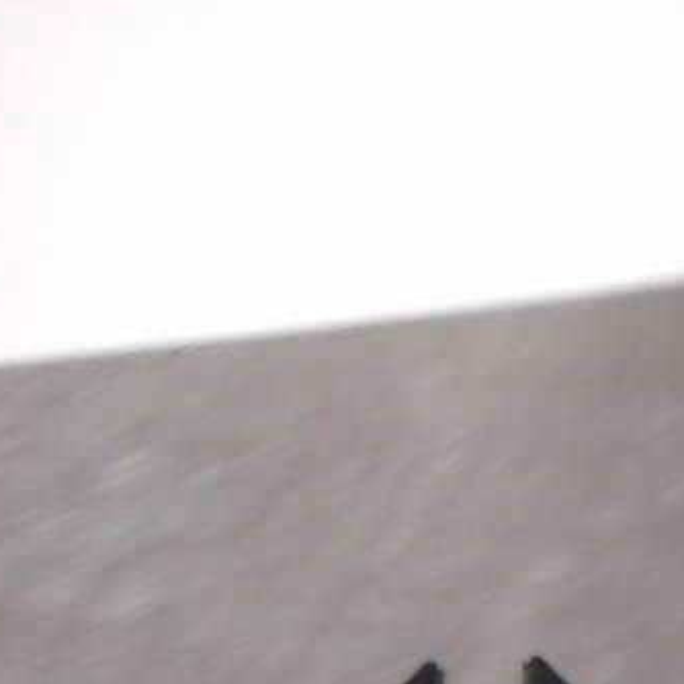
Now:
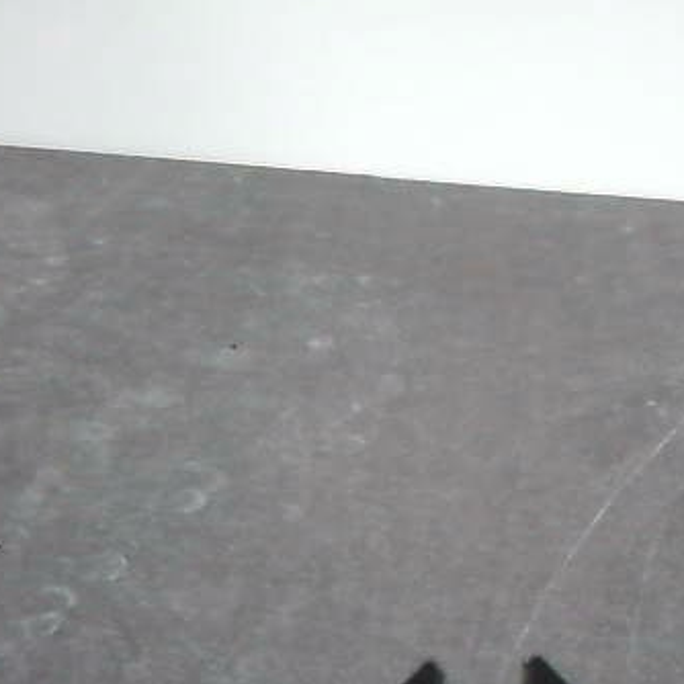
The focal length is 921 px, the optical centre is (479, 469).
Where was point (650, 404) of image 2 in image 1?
out of view
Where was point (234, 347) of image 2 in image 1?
[611, 503]
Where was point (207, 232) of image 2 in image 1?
[565, 381]
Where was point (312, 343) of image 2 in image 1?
[677, 489]
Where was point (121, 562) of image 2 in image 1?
out of view
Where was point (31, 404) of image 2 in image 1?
[466, 584]
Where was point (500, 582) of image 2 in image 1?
out of view
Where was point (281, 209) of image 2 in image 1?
[623, 342]
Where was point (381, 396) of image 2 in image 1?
out of view
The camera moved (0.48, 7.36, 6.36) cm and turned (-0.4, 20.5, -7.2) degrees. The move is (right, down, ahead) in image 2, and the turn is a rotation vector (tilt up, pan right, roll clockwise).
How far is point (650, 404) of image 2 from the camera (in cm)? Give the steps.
In image 1: out of view, so can't triangulate
Estimated depth ≈ 44.4 cm
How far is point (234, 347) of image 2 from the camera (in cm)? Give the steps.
In image 1: (611, 503)
Lens distortion: small
Corrected for the turn = (611, 503) rotated by (0.4, -20.5, 7.2) degrees = (273, 492)
Disparity in y = 492 - 347 = 145 px
Pixels from centre = 492 - 469 = 23 px
Depth = (focal length · move down - pixels from centre · move ahead) / disparity = (921 · 7.36 - 23 · 6.36) / 145 = (6778.56 - 146.28) / 145 = 6632.28 / 145 = 45.7 cm
